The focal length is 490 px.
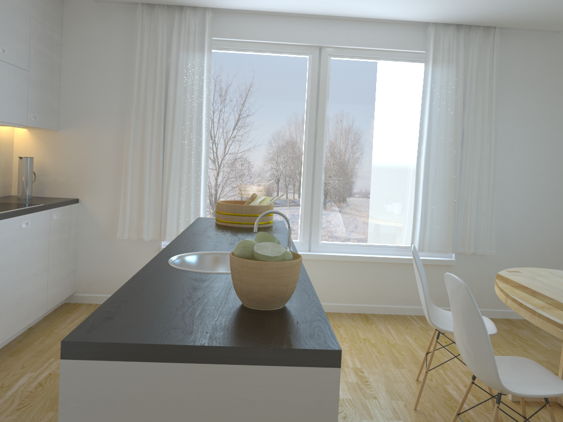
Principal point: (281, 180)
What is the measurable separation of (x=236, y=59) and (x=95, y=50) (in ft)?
4.14

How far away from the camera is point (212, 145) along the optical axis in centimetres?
453

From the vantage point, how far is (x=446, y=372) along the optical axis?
3299 mm

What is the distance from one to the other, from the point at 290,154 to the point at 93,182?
1.80 meters

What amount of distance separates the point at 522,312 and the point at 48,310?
339 centimetres

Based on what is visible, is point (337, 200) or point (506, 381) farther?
point (337, 200)

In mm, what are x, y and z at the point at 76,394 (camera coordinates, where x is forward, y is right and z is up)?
(1037, -436, -457)

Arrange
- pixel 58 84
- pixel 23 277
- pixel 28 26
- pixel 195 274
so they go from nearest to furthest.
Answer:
1. pixel 195 274
2. pixel 23 277
3. pixel 28 26
4. pixel 58 84

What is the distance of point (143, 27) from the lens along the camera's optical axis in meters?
4.32

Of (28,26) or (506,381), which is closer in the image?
(506,381)

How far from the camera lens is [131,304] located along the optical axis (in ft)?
4.30

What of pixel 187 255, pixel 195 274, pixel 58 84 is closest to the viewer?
pixel 195 274

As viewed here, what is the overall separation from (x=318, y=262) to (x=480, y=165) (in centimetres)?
174

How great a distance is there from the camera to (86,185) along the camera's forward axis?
4.39 metres

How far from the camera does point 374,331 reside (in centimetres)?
407

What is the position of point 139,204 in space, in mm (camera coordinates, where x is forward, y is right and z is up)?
(4335, -1261, -217)

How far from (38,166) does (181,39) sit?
1.71 meters

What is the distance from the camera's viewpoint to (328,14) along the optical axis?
4.32 meters

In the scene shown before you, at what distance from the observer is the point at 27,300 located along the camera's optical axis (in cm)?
349

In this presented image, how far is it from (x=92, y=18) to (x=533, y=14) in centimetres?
379

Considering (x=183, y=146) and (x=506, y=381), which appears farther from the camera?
(x=183, y=146)

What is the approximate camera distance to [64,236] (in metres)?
4.10

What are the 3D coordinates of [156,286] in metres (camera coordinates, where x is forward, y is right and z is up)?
(1.51, -0.39, -0.33)
